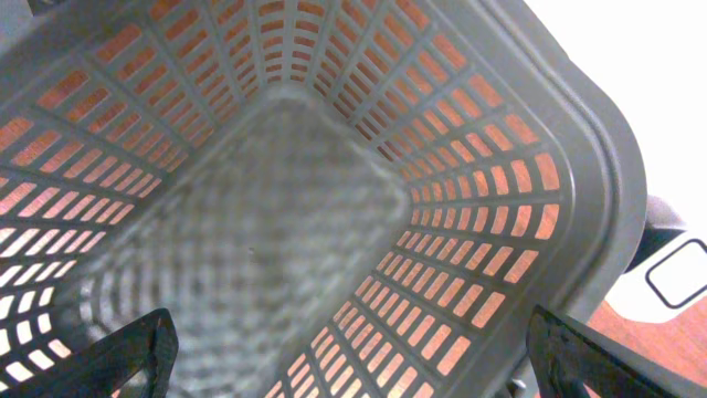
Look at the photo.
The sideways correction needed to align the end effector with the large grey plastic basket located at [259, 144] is 10.8 cm to the left.
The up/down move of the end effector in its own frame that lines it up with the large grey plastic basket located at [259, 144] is 4.9 cm down.
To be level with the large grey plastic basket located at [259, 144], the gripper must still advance 31.8 cm.
